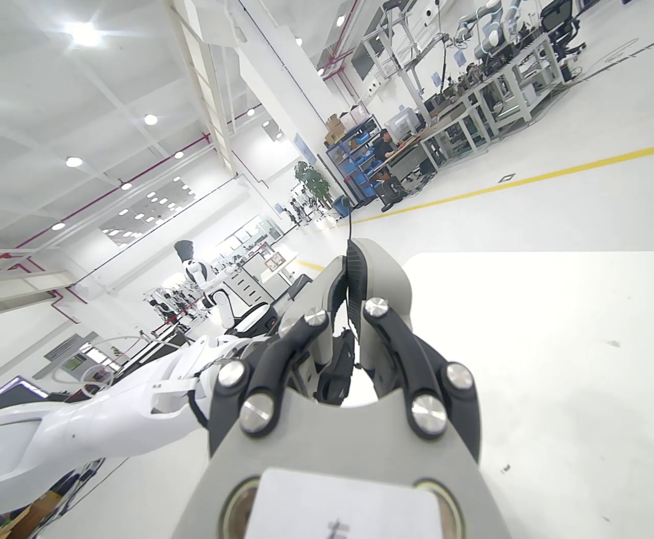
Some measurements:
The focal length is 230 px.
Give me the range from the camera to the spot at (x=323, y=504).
5 centimeters.
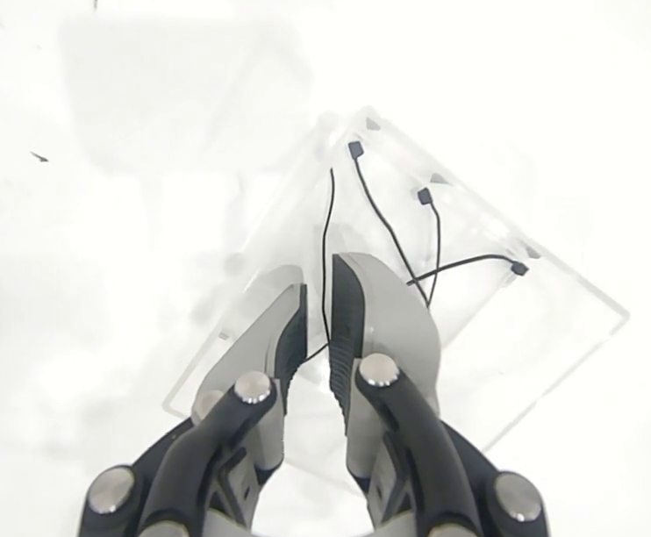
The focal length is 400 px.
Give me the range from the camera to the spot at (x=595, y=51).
12 centimeters.
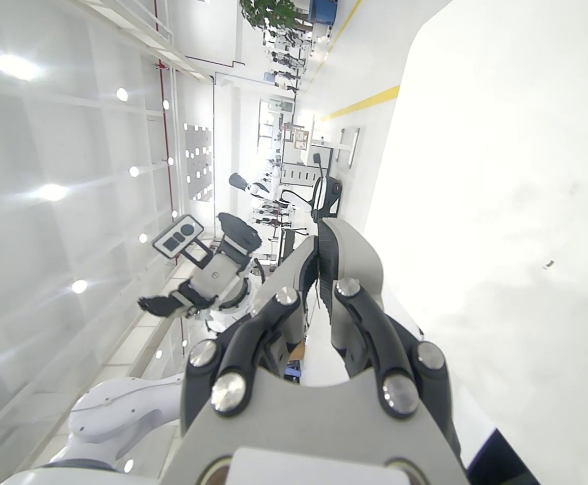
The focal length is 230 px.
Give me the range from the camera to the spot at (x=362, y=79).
257 centimeters.
